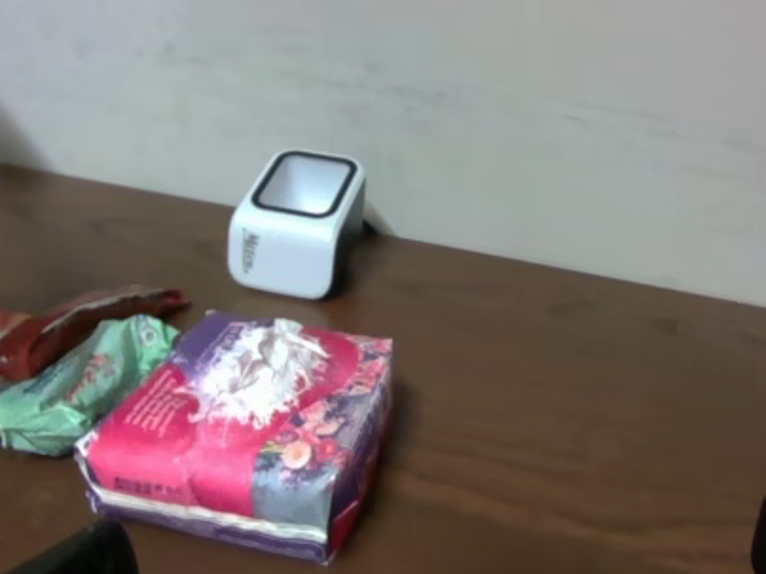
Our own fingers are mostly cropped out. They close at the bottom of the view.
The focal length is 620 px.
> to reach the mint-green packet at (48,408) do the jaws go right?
Nope.
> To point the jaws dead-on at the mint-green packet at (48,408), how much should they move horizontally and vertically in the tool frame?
Left 0.192 m, down 0.088 m.
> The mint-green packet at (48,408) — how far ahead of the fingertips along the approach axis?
Approximately 0.191 m.
